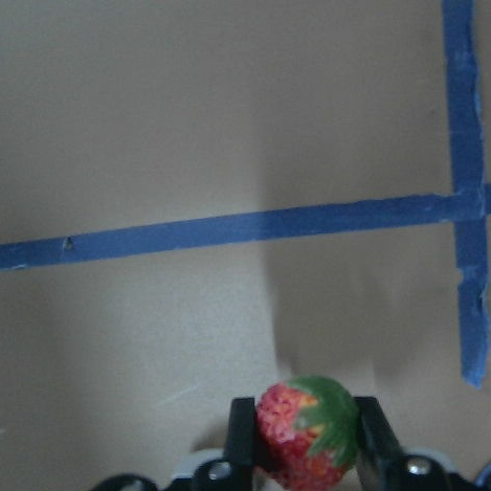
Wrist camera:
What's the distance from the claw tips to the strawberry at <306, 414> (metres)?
Approx. 0.020 metres.

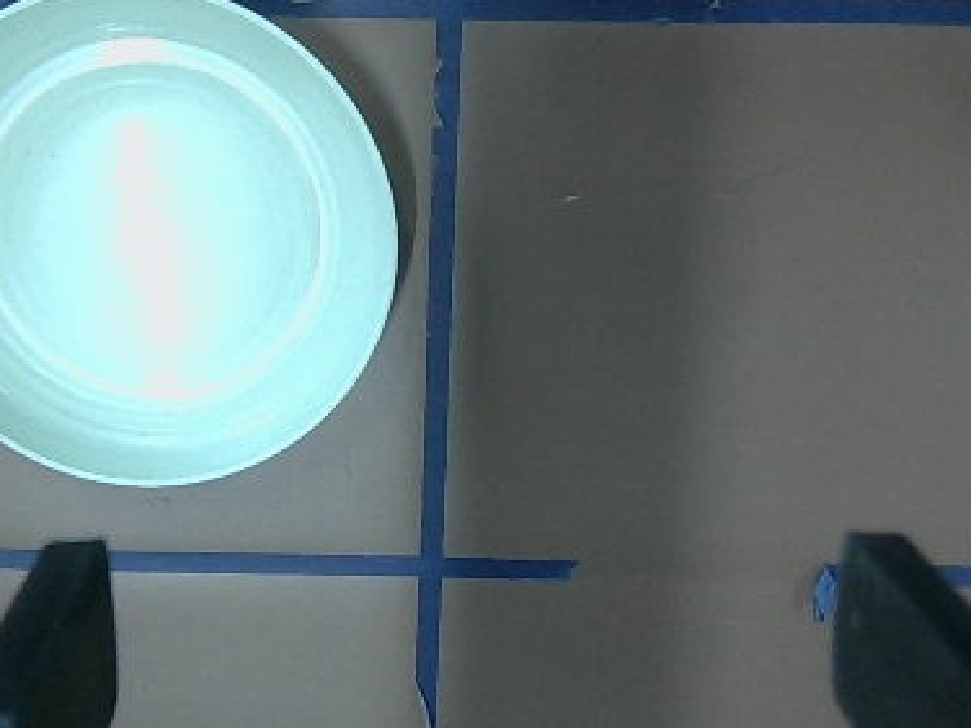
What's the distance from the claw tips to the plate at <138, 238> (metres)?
Approx. 0.339 metres.

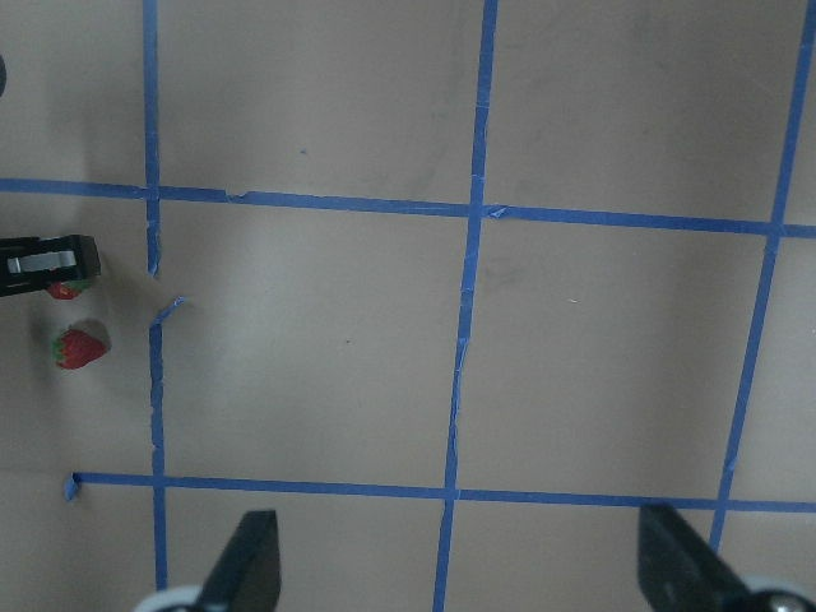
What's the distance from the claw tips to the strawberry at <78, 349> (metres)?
Approx. 0.380 metres.

